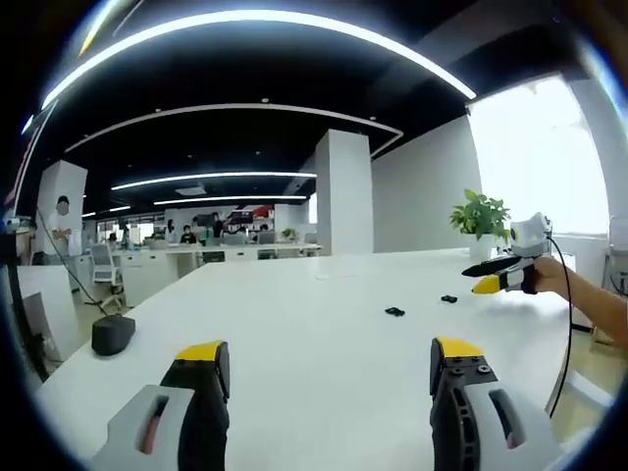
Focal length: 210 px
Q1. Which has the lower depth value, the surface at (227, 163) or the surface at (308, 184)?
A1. surface at (227, 163)

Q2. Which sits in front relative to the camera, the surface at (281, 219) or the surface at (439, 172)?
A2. surface at (439, 172)

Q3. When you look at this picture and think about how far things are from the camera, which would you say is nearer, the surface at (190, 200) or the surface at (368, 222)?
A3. surface at (368, 222)

